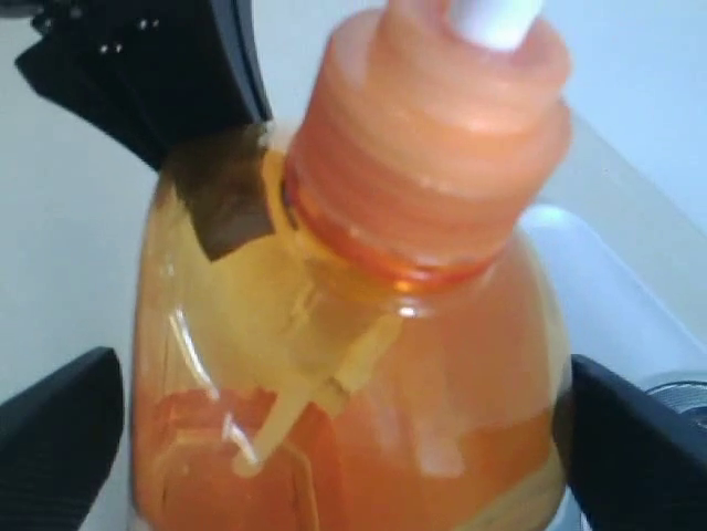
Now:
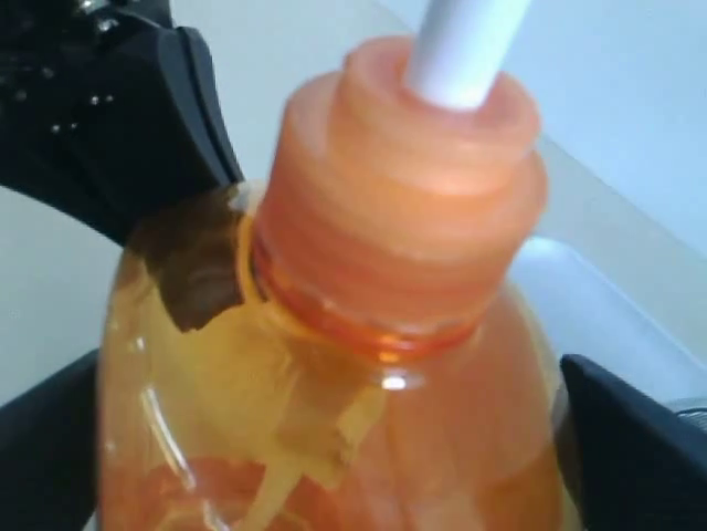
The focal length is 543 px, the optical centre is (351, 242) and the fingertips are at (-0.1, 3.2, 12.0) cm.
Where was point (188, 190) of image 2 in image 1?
[221, 123]
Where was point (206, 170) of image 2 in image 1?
[241, 104]
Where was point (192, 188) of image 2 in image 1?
[226, 122]
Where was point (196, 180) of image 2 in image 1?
[229, 115]
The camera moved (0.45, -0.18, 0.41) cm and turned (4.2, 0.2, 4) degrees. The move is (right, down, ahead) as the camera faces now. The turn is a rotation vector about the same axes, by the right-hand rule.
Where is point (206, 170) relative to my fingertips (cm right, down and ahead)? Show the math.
In image 1: (241, 104)
Lens distortion: small
With the camera's turn undone = (241, 104) rotated by (-4.2, -0.2, -4) degrees = (233, 153)
Shift in x = 233 - 206 = 27 px
Pixels from centre = 233 - 351 = -118 px
Depth = (focal length * move right - pixels from centre * move ahead) / shift = (543 * 0.45 - (-118) * 0.41) / 27 = (244.35 - (-48.38)) / 27 = 292.73 / 27 = 10.8 cm
Right of the camera = (x - centre x) * depth / focal length = (206 - 351) * 10.8 / 543 = -2.9 cm
Down from the camera = (y - centre y) * depth / focal length = (170 - 242) * 10.8 / 543 = -1.4 cm
Offset = (right, down, depth) - fingertips = (-2.9, -1.4, 10.8) - (-0.1, 3.2, 12.0) = (-2.8, -4.6, -1.2) cm
Is that point where the fingertips would close? no
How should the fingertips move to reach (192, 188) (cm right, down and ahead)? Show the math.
In image 1: (226, 122)
Lens distortion: small
With the camera's turn undone = (226, 122) rotated by (-4.2, -0.2, -4) degrees = (219, 172)
Shift in x = 219 - 192 = 27 px
Pixels from centre = 219 - 351 = -132 px
Depth = (focal length * move right - pixels from centre * move ahead) / shift = (543 * 0.45 - (-132) * 0.41) / 27 = (244.35 - (-54.12)) / 27 = 298.47 / 27 = 11.1 cm
Right of the camera = (x - centre x) * depth / focal length = (192 - 351) * 11.1 / 543 = -3.3 cm
Down from the camera = (y - centre y) * depth / focal length = (188 - 242) * 11.1 / 543 = -1.1 cm
Offset = (right, down, depth) - fingertips = (-3.3, -1.1, 11.1) - (-0.1, 3.2, 12.0) = (-3.2, -4.3, -0.9) cm
Is that point where the fingertips would close? no
